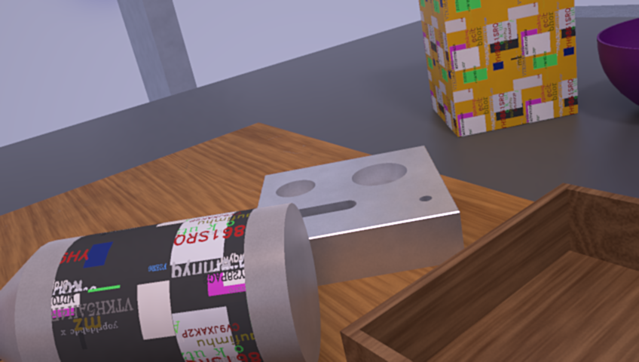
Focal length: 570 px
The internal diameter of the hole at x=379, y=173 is 3.3 centimetres.
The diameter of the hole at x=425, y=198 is 0.7 centimetres.
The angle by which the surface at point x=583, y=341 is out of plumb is 90°.
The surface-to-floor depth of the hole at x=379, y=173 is 1.2 centimetres.
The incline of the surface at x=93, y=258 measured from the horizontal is 20°.
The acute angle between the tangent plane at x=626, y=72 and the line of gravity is 14°.
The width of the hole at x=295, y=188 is 2.4 centimetres.
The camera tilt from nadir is 68°.
